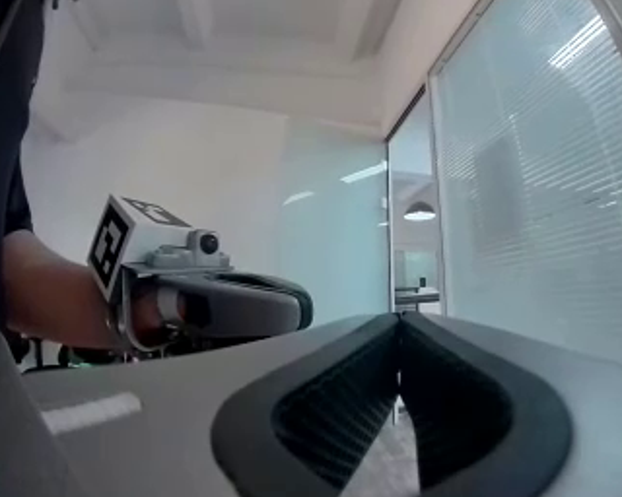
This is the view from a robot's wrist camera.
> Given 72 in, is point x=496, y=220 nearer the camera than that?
yes
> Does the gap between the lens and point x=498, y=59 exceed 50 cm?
yes
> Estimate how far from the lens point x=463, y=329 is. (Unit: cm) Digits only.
8.9
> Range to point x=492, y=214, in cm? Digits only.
91.2
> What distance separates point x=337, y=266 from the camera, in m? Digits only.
2.007
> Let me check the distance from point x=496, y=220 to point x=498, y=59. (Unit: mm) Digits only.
634
